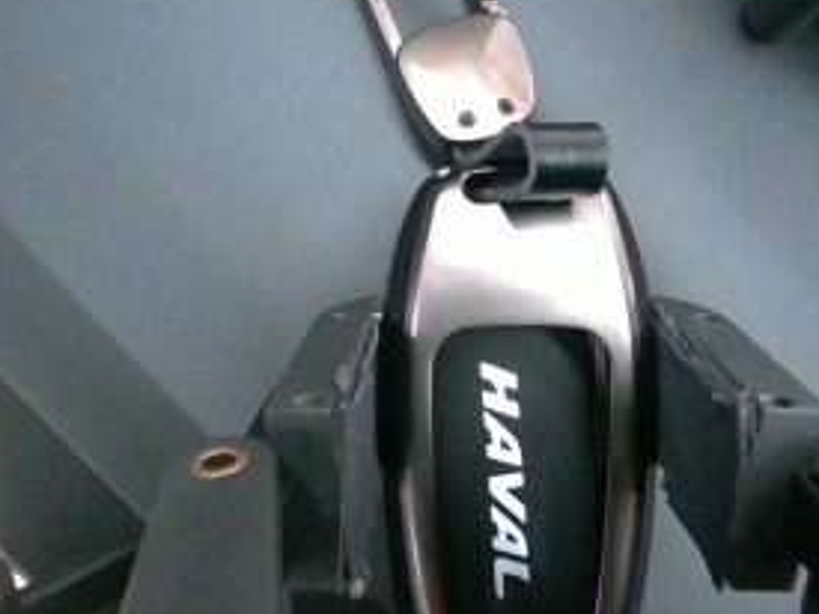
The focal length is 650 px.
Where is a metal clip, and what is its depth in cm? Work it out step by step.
Position in the image: (457, 46)
Edge pixels: (391, 59), (507, 12)
Apparent span = sqrt((507 - 391)^2 + (59 - 12)^2) = 125 px
Physical span ≈ 2.1 cm
Depth = focal length * physical span / apparent span = 650 * 2.1 / 125 = 10.9 cm
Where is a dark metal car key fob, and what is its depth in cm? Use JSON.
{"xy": [510, 403], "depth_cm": 8.5}
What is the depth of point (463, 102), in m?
0.108
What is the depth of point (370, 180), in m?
0.112
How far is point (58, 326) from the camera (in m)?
0.106
